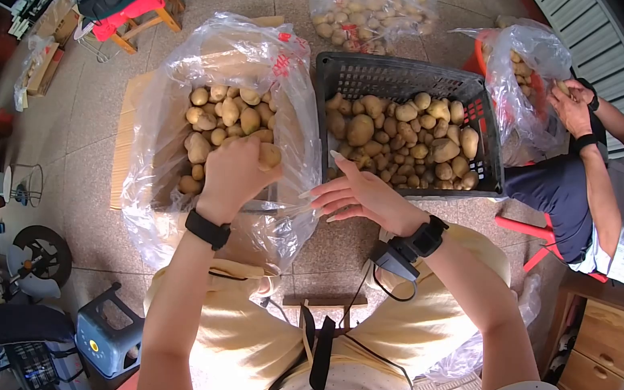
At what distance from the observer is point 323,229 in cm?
78.0

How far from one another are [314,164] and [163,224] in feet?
1.126

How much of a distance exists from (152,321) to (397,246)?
319 millimetres

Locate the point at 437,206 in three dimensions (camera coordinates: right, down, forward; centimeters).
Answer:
(43.0, 3.4, 77.5)

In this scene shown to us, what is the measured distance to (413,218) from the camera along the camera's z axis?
27.1 centimetres

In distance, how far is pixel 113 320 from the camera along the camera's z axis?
0.726m

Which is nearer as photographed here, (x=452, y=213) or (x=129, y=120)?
(x=129, y=120)

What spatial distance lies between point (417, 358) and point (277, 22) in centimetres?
80.4

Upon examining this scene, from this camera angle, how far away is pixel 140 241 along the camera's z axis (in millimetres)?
464

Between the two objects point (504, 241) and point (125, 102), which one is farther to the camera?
point (504, 241)

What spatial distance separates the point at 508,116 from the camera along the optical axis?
0.511 meters

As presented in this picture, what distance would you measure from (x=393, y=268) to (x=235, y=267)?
309mm

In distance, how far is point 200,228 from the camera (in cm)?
26.6

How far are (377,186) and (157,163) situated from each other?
1.540 ft

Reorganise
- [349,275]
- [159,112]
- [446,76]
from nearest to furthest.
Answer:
[159,112] → [446,76] → [349,275]

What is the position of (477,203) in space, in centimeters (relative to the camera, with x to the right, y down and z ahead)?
(62.6, 2.0, 78.3)

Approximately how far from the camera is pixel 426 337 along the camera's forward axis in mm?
338

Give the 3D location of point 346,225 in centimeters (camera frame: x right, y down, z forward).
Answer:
(11.0, 9.5, 78.5)

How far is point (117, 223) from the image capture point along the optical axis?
768 mm

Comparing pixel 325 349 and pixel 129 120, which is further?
pixel 129 120

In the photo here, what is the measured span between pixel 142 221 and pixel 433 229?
0.596m

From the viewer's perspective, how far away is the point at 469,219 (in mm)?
779

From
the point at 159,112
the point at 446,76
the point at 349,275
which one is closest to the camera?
the point at 159,112
